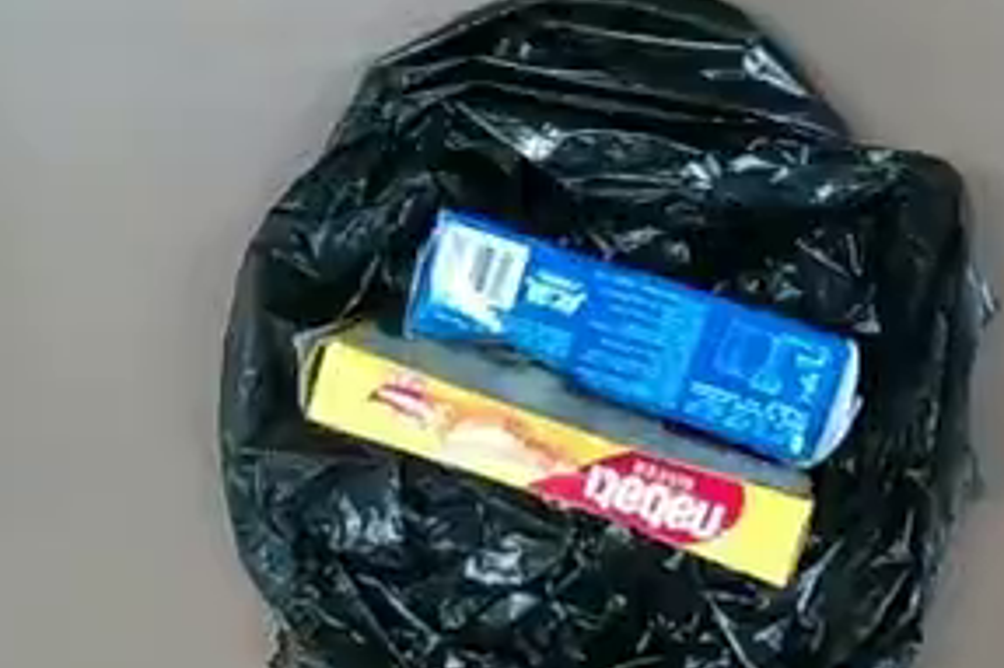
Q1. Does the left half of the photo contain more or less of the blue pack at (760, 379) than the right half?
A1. less

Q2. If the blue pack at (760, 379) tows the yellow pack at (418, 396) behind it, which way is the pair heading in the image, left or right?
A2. right

